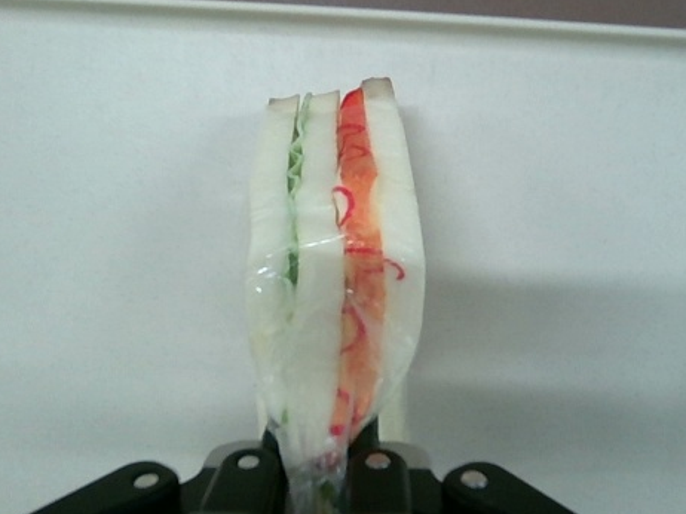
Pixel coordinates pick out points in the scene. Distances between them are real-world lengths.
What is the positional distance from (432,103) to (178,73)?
0.351 feet

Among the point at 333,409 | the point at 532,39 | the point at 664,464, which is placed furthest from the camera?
the point at 664,464

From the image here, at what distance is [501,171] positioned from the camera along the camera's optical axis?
0.239 m

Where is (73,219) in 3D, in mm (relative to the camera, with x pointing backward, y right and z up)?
(-253, -116, 17)

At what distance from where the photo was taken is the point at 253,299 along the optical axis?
0.451ft

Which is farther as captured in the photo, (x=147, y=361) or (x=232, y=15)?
(x=147, y=361)

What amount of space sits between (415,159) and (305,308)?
12.4cm

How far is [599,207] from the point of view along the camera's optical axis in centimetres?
23.9

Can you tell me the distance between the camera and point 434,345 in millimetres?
251

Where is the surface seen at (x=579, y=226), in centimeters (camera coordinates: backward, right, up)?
(-24.0, 10.1, 1.3)

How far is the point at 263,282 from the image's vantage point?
13.7cm

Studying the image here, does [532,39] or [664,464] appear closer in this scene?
[532,39]

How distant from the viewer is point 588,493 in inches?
10.13

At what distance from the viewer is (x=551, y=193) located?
0.239 metres

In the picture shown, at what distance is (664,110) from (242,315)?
200 millimetres

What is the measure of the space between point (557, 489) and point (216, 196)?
19.9 cm

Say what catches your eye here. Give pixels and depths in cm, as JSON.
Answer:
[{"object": "sandwich", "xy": [334, 299], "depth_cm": 13.6}, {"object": "tray", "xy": [73, 239], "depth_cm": 25.4}]

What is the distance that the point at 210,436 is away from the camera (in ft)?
0.863
